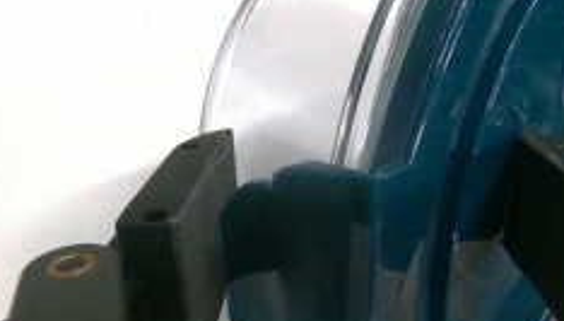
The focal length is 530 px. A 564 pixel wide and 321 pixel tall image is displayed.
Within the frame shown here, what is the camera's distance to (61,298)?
68 mm

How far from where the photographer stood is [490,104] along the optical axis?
9.0 centimetres

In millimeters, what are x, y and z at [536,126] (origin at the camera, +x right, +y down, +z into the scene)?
(58, -8, 115)

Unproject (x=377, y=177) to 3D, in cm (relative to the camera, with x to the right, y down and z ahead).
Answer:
(1.5, 0.3, 7.8)

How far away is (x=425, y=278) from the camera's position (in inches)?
3.71

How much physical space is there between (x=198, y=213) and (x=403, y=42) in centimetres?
4.4

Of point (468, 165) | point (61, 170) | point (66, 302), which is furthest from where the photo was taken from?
point (61, 170)

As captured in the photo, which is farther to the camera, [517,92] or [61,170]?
[61,170]

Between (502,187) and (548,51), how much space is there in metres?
0.033

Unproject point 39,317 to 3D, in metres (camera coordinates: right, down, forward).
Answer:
(-0.028, 0.019, 0.064)

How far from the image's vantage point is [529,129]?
11.1 centimetres

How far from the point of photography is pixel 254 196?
0.095 metres

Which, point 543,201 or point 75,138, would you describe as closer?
point 543,201

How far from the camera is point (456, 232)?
0.094 metres

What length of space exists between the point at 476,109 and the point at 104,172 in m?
0.125

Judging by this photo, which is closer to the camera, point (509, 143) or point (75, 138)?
point (509, 143)

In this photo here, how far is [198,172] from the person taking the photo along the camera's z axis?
0.092 metres

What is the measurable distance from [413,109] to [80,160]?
0.122 meters

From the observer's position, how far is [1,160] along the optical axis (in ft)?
0.521

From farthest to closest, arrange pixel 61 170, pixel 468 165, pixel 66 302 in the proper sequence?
pixel 61 170 → pixel 468 165 → pixel 66 302

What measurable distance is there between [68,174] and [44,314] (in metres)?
0.110

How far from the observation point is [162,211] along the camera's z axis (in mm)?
80

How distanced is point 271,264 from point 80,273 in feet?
0.115
